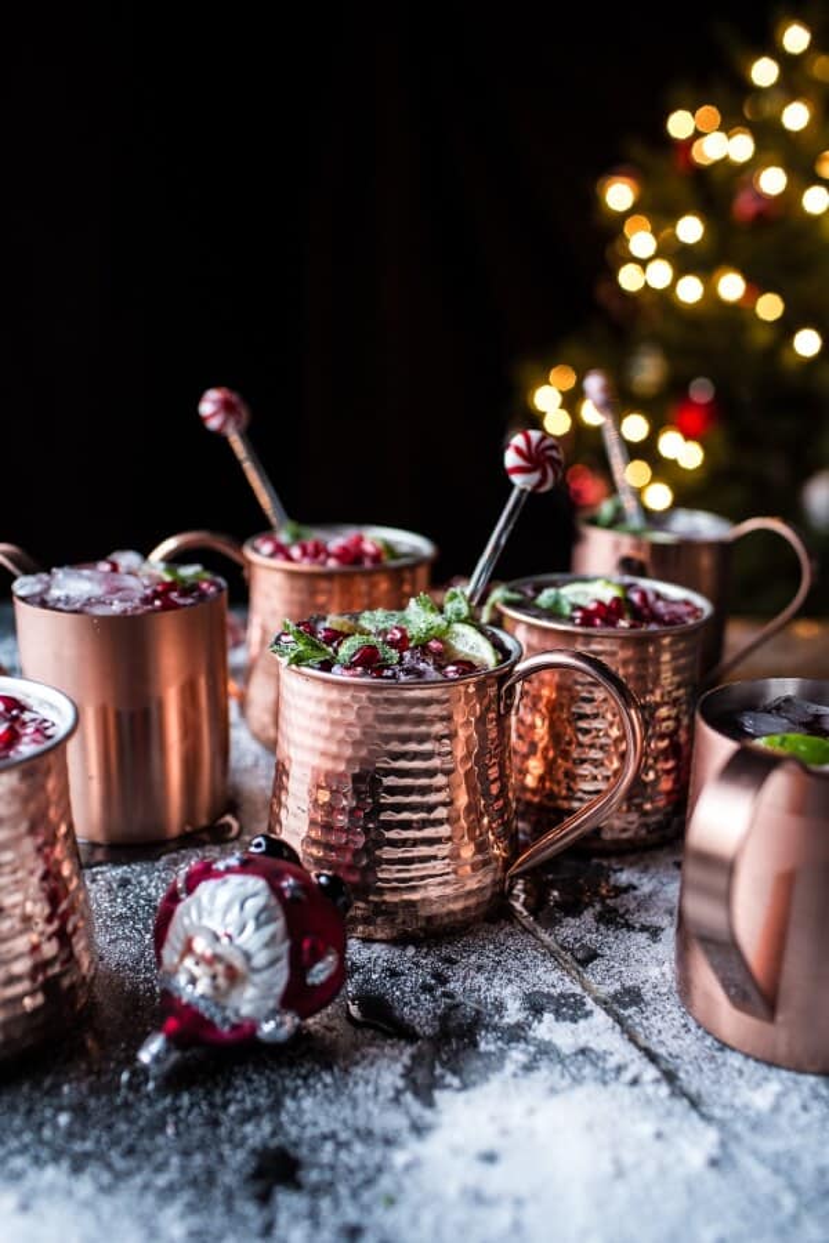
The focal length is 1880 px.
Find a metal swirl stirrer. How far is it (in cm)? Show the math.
Pixel: (527, 478)
Edge pixels: (470, 601), (545, 434)
Apparent span = √((545 - 470)² + (601 - 434)²) = 183 px
Actual span ≈ 7.0 cm
Depth = focal length × actual span / apparent span = 1880 × 7.0 / 183 = 71.9 cm
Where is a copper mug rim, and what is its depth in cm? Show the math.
Pixel: (608, 629)
Edge pixels: (498, 601), (713, 612)
Apparent span = √((713 - 498)² + (612 - 601)²) = 215 px
Actual span ≈ 8.5 cm
Depth = focal length × actual span / apparent span = 1880 × 8.5 / 215 = 74.3 cm
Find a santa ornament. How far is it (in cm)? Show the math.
Pixel: (246, 950)
Edge pixels: (149, 1066), (310, 873)
Apparent span = √((310 - 149)² + (1066 - 873)²) = 251 px
Actual span ≈ 7.8 cm
Depth = focal length × actual span / apparent span = 1880 × 7.8 / 251 = 58.4 cm
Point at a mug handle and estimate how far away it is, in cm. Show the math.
Pixel: (720, 872)
Edge pixels: (728, 999), (739, 747)
Apparent span = √((739 - 728)² + (999 - 747)²) = 252 px
Actual span ≈ 7.7 cm
Depth = focal length × actual span / apparent span = 1880 × 7.7 / 252 = 57.4 cm
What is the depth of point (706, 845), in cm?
57.5
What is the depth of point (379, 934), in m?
0.655
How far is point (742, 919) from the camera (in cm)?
58.1
